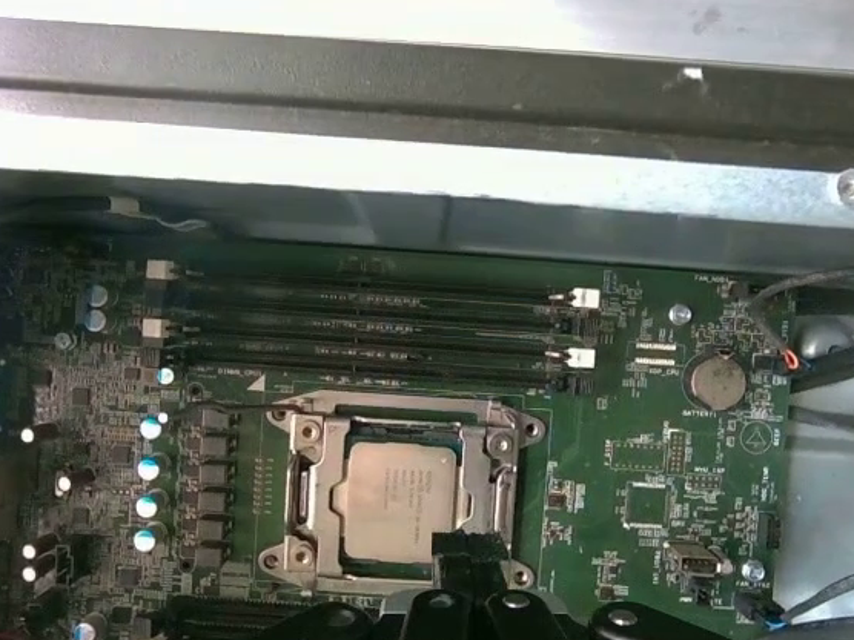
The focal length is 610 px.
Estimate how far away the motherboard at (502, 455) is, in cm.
23.2
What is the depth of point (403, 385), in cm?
22.8
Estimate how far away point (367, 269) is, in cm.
22.7
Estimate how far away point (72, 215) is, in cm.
19.5
